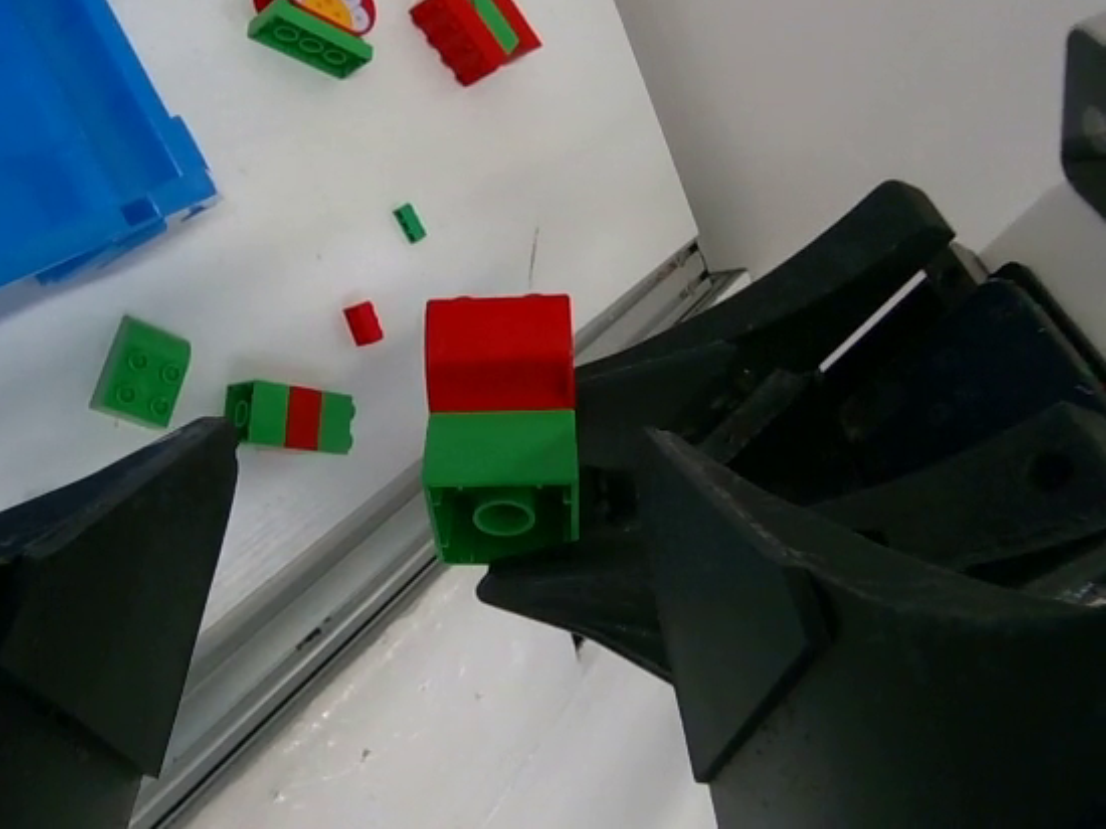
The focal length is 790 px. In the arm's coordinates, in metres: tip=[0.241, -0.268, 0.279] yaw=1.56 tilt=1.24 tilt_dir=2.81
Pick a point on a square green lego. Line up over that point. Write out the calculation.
Square green lego: pixel (137, 387)
Going straight down, the gripper lands at: (34, 488)
Error right in the picture ≈ 0.033 m
Error up in the picture ≈ 0.047 m
Picture right, in the arm's axes = (cos(yaw), sin(yaw)) = (cos(1.56), sin(1.56)) = (0.011, 1.000)
Picture up, in the arm's axes = (-sin(yaw), cos(yaw)) = (-1.000, 0.011)
Move = error right * picture right + error up * picture up = 0.033 * (0.011, 1.000) + 0.047 * (-1.000, 0.011) = (-0.047, 0.034) m
New position = tip + move = (0.241, -0.268) + (-0.047, 0.034) = (0.194, -0.234) m
Distance to move = sqrt((-0.047)^2 + 0.034^2) = 0.058 m
Already lined up (within 0.02 m)? 0.058 >= 0.02, so no
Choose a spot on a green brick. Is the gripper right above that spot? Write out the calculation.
Green brick: pixel (286, 29)
Going straight down, the gripper lands at: (34, 488)
Error right in the picture ≈ 0.088 m
Error up in the picture ≈ 0.252 m
Picture right, in the arm's axes = (cos(yaw), sin(yaw)) = (cos(1.56), sin(1.56)) = (0.011, 1.000)
Picture up, in the arm's axes = (-sin(yaw), cos(yaw)) = (-1.000, 0.011)
Move = error right * picture right + error up * picture up = 0.088 * (0.011, 1.000) + 0.252 * (-1.000, 0.011) = (-0.251, 0.091) m
New position = tip + move = (0.241, -0.268) + (-0.251, 0.091) = (-0.010, -0.177) m
Distance to move = sqrt((-0.251)^2 + 0.091^2) = 0.267 m
Lined up (within 0.02 m)? 0.267 >= 0.02, so no
